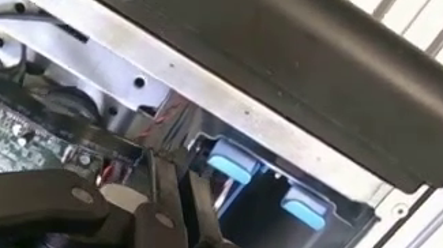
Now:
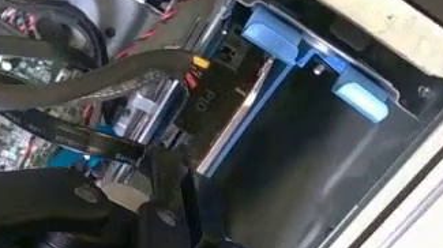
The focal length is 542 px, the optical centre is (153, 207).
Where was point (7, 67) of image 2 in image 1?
[22, 142]
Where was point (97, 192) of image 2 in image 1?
on the gripper
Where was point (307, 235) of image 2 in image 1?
out of view
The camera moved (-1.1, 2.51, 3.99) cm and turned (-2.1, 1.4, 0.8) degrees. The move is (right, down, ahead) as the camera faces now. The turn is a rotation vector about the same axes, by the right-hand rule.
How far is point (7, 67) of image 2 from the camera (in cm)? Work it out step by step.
In image 1: (22, 142)
Lens distortion: small
With the camera's turn undone = (22, 142) rotated by (2.1, -1.4, -0.8) degrees = (6, 123)
Shift in y = 123 - 67 = 56 px
Pixels from centre = 123 - 207 = -84 px
Depth = (focal length × move down - pixels from centre × move ahead) / shift = (542 × 2.51 - (-84) × 3.99) / 56 = (1360.42 - (-335.16)) / 56 = 1695.58 / 56 = 30.3 cm
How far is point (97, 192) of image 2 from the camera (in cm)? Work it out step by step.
In image 1: it moves with the camera, so can't triangulate
Depth by eye ≈ 11.6 cm
